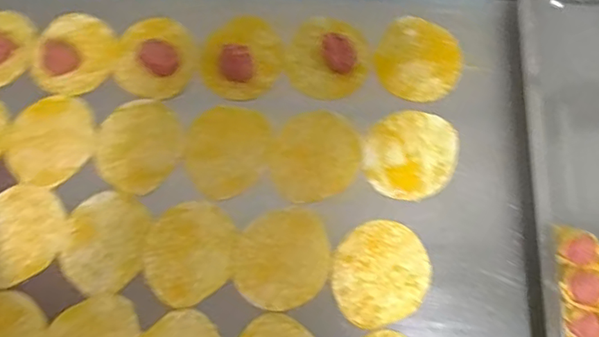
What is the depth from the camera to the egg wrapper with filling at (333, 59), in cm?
52.6
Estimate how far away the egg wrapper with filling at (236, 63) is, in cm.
52.5
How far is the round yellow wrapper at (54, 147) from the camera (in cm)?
51.3
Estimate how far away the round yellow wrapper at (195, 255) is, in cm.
47.5
